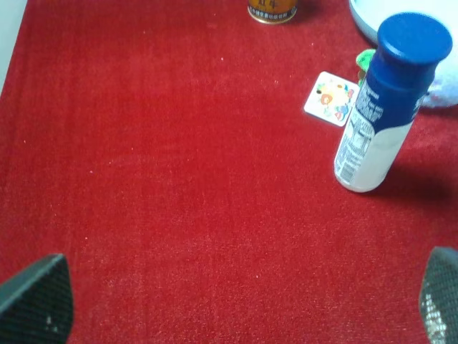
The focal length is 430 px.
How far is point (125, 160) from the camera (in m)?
0.457
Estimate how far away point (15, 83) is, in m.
0.513
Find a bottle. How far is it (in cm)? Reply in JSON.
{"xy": [413, 42], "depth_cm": 29.4}
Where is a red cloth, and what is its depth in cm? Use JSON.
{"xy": [166, 161], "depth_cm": 45.6}
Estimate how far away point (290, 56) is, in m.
0.535
